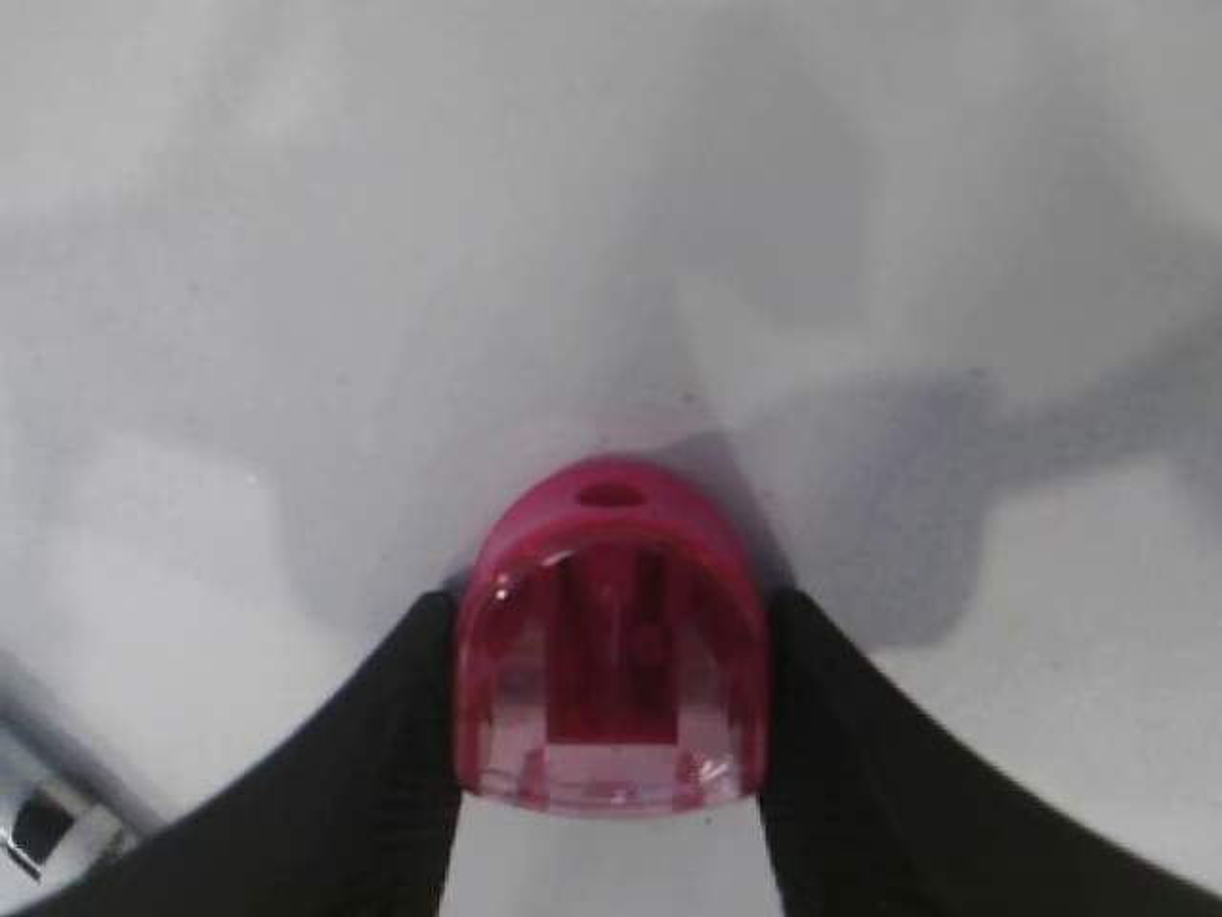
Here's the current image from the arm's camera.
**Does the red sharpener located at (611, 660) surpass 8.3cm in width?
[a] Yes [b] No**
[b] No

